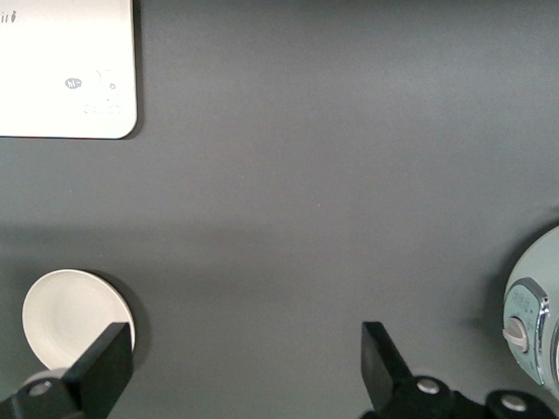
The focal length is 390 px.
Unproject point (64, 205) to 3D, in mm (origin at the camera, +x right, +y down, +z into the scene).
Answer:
(-342, -6, 607)

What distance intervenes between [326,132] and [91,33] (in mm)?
364

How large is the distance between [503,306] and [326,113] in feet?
1.181

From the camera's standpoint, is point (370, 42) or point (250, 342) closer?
point (370, 42)

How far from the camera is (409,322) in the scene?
574 mm

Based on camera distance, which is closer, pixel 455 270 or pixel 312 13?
pixel 312 13

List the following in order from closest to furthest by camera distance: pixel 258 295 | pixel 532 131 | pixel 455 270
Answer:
pixel 532 131 < pixel 455 270 < pixel 258 295

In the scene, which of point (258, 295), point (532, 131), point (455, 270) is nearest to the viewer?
point (532, 131)

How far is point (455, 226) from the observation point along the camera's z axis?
1.761 ft

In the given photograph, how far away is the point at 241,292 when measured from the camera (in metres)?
0.599

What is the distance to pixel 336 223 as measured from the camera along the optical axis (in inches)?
21.91

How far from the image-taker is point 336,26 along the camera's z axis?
19.71 inches

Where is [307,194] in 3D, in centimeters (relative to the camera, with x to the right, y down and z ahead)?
(3.9, -2.1, 55.3)

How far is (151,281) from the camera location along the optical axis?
61.5cm

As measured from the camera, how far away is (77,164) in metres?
0.589

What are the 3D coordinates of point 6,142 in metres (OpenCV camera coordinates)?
(-0.433, -0.107, 0.597)

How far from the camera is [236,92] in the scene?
0.535 m

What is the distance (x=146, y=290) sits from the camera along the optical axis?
2.033 ft

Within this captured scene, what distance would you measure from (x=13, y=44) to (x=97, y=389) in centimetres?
63.2

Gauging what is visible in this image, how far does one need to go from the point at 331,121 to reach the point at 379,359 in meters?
0.436

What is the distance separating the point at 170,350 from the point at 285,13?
538 mm

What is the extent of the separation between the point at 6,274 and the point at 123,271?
0.716 ft
